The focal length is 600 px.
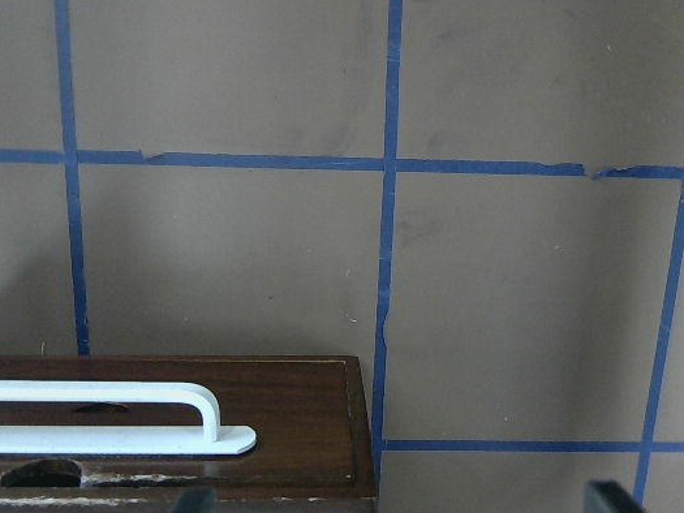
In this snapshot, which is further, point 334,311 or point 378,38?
point 334,311

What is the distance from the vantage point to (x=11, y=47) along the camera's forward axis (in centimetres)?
45.2

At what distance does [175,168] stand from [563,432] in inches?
15.53

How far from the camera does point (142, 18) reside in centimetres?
44.9

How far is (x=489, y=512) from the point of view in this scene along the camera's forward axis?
0.533 meters

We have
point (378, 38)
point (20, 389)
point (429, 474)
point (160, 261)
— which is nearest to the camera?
point (20, 389)

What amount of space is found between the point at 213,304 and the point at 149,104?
16.1 cm

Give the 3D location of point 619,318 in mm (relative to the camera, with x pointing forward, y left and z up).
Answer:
(499, -233, -52)

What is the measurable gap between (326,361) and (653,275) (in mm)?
279

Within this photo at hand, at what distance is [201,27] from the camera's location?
17.75 inches

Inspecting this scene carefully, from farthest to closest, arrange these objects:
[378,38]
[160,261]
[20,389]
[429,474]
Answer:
[429,474]
[160,261]
[378,38]
[20,389]

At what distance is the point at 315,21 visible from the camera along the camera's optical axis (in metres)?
0.451

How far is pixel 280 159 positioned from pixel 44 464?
263 millimetres

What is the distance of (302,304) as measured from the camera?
492 mm

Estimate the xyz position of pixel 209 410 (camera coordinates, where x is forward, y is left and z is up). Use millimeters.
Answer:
(334, 74, -86)

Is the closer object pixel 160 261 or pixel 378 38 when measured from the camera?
pixel 378 38

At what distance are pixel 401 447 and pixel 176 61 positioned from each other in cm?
36.3

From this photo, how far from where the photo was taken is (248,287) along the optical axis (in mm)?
489

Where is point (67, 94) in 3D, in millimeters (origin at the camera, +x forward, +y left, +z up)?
(459, 206, 122)

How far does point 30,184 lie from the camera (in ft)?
1.545

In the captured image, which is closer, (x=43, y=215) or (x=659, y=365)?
(x=43, y=215)

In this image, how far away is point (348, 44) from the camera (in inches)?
17.89

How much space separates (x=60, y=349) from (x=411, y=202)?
1.017 feet
